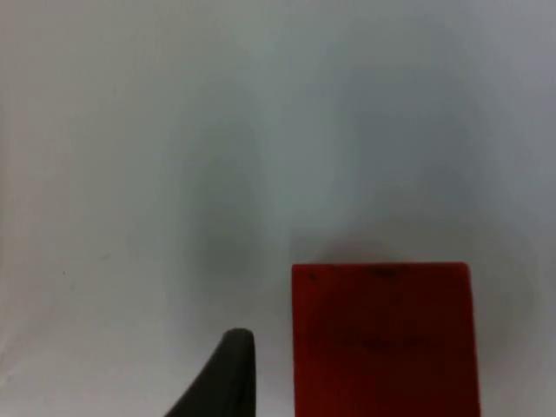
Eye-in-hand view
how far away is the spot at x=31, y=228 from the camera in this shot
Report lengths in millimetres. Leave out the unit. 209
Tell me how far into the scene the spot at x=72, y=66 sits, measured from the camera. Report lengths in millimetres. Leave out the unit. 218
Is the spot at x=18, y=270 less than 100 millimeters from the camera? No
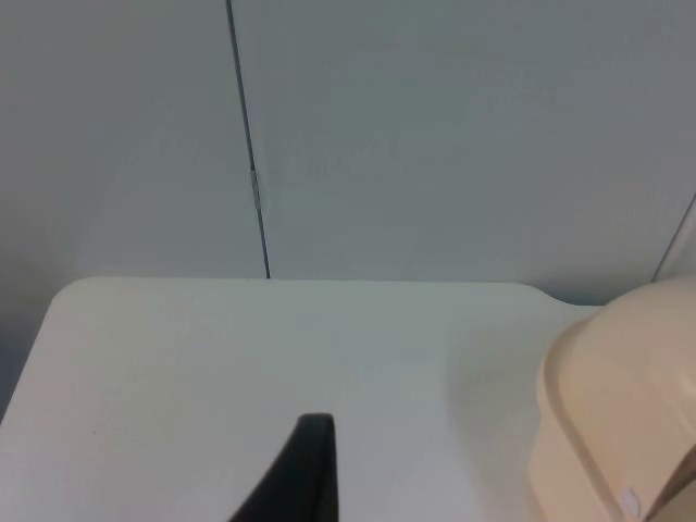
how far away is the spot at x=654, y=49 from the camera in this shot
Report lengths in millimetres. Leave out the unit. 501
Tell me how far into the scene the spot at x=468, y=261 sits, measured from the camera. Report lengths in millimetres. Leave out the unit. 683
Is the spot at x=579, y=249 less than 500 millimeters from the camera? No
